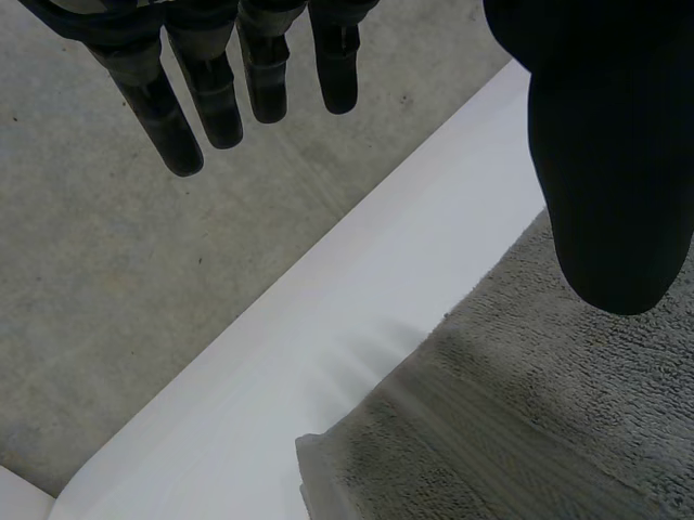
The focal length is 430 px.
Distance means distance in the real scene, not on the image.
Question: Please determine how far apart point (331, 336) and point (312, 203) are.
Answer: Roughly 32.9 cm.

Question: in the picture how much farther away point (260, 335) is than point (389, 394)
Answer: By about 24.3 cm.

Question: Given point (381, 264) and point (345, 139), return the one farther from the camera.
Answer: My answer is point (345, 139).

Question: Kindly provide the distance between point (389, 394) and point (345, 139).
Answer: Just about 49.6 cm.

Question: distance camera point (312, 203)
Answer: Roughly 67.2 cm from the viewpoint.

